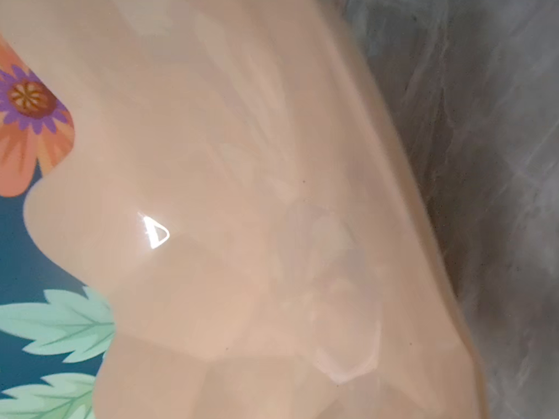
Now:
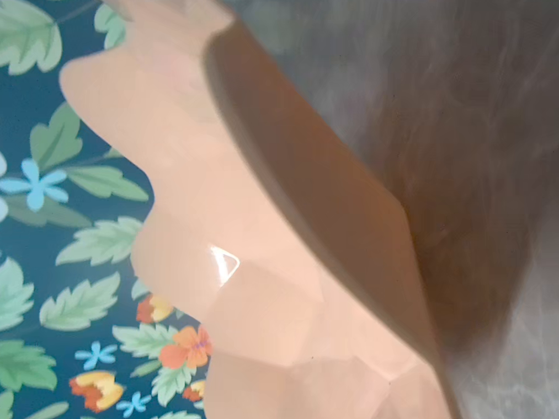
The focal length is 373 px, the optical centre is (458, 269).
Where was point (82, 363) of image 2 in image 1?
out of view
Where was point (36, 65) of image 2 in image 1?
out of view
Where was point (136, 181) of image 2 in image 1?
out of view
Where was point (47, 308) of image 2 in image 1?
out of view
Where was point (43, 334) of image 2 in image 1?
out of view
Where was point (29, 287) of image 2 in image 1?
out of view
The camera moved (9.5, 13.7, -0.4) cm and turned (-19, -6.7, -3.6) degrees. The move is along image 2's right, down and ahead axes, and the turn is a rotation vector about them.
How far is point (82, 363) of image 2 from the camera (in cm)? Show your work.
Match in image 1: out of view, so can't triangulate
Estimated depth ≈ 39.9 cm
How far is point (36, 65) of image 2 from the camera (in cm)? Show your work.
Match in image 1: out of view, so can't triangulate
Estimated depth ≈ 27.1 cm
